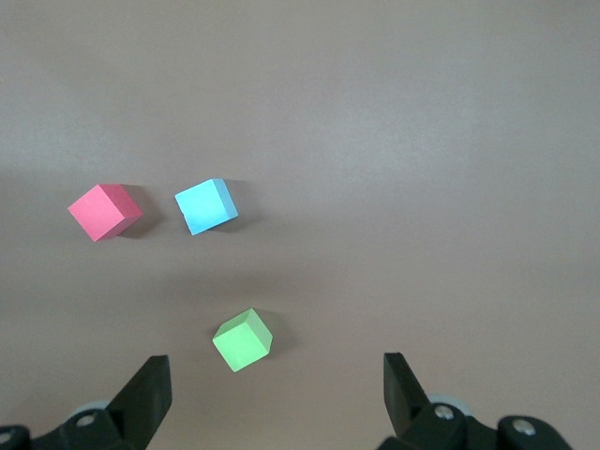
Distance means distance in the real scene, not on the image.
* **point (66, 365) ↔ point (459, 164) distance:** 70.8 centimetres
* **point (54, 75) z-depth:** 54.2 centimetres
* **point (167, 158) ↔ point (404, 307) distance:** 43.2 centimetres
